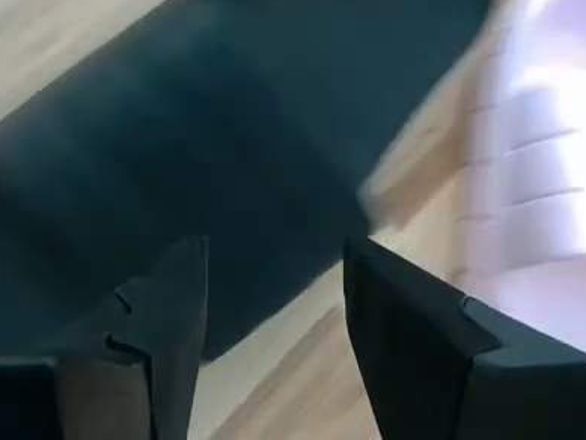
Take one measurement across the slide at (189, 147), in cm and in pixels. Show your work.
Actual size: about 11.6 cm
Opposite edges: (111, 41), (297, 294)
Apparent size = sqrt((297 - 111)^2 + (294 - 41)^2) = 314 px
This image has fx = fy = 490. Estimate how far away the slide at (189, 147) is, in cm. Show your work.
Depth = focal length * actual size / apparent size = 490 * 11.6 / 314 = 18.1 cm
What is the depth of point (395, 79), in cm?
21.2
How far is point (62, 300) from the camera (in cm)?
15.7
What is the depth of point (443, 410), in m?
0.065
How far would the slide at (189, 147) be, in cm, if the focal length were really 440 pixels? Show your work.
Depth = focal length * actual size / apparent size = 440 * 11.6 / 314 = 16.3 cm
